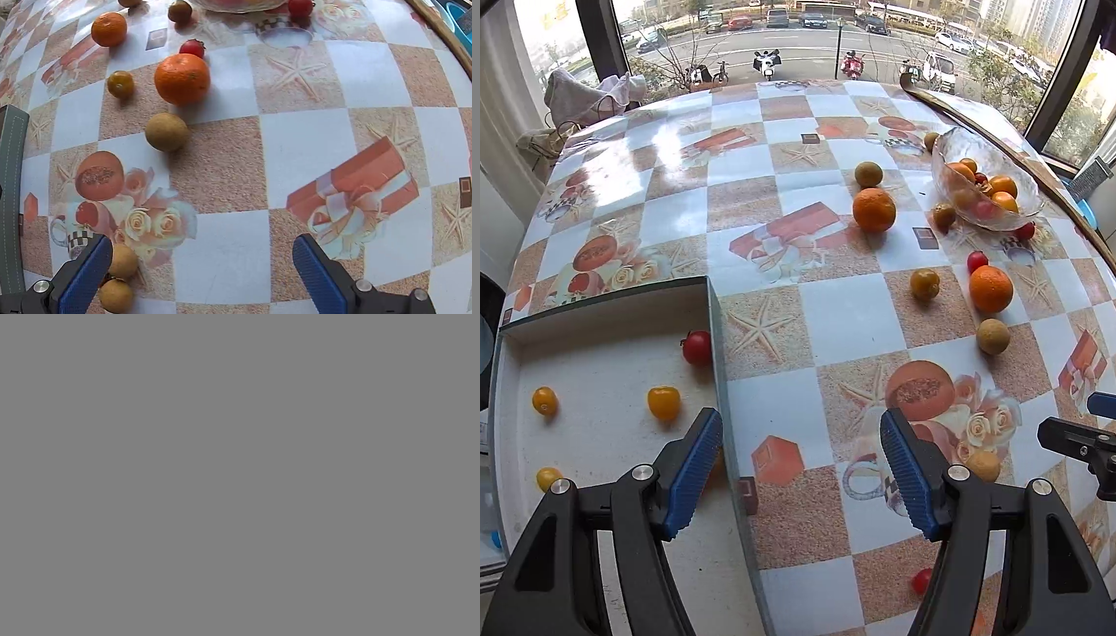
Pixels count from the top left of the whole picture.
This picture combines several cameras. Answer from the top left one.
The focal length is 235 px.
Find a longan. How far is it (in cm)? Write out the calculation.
Pixel: (167, 132)
Opposite edges: (151, 117), (182, 147)
Apparent size = sqrt((182 - 151)**2 + (147 - 117)**2) = 43 px
True size ~ 2.9 cm
Distance = focal length * true size / apparent size = 235 * 2.9 / 43 = 15.8 cm
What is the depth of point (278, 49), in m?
0.158
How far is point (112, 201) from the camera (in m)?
0.172
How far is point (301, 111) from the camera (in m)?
0.146
